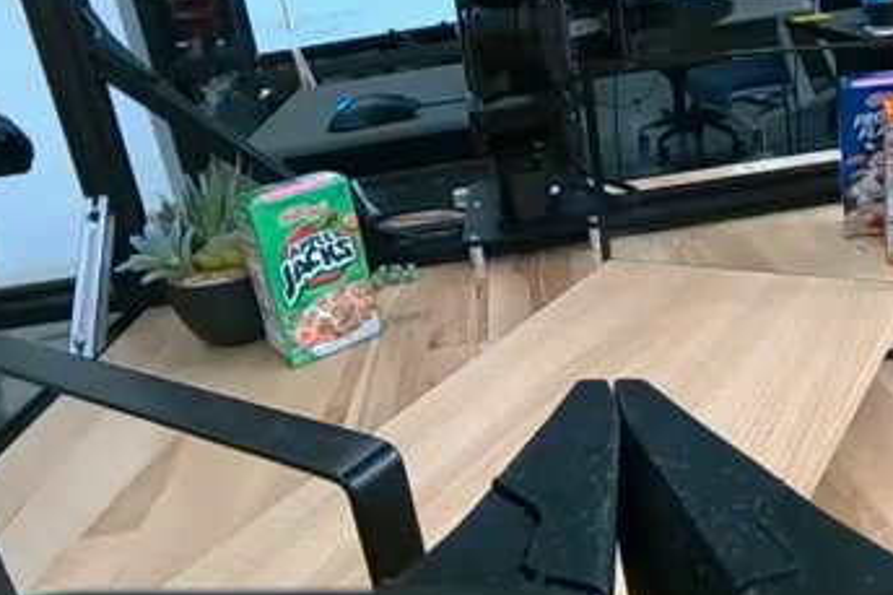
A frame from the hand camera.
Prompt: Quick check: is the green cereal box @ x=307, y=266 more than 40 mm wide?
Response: Yes

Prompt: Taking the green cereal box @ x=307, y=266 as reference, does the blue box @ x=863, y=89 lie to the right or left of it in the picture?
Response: Right

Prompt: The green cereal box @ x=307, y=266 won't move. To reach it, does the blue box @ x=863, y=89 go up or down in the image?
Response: Down

